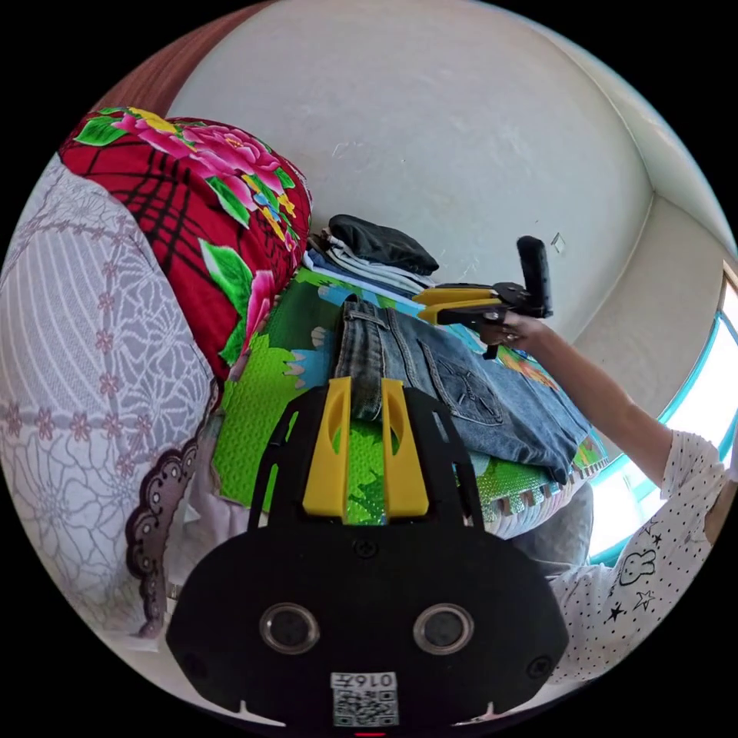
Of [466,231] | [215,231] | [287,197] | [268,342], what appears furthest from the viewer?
[466,231]

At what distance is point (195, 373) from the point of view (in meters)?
0.110

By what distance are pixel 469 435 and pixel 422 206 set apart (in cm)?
112.7

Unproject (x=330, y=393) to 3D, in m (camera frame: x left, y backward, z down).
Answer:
(0.021, -0.107, 0.008)

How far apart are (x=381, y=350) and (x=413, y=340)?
0.415 feet

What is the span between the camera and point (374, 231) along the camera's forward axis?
0.757 m

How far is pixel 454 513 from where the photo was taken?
0.058 metres

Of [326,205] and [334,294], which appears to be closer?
[334,294]

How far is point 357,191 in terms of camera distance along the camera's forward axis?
80.1 cm

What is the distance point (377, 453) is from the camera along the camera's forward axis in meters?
0.241

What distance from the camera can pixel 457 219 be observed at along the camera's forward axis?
3.086 ft

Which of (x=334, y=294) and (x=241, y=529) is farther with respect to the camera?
(x=334, y=294)

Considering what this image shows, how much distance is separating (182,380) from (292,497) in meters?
0.099

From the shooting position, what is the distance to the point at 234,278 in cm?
15.2

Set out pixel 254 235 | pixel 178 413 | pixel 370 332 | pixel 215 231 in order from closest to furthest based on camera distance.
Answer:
pixel 178 413 < pixel 215 231 < pixel 254 235 < pixel 370 332

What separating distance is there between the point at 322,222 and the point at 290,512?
45.55 inches

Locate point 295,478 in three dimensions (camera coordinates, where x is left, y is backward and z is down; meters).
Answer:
(0.027, -0.068, 0.035)

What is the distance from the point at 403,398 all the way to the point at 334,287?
53.4 centimetres

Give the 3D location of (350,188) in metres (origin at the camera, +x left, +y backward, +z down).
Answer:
(0.100, -0.786, -0.881)

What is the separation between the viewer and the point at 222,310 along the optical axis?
136mm

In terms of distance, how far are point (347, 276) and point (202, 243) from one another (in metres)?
0.558

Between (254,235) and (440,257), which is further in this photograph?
(440,257)

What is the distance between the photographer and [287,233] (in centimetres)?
37.7
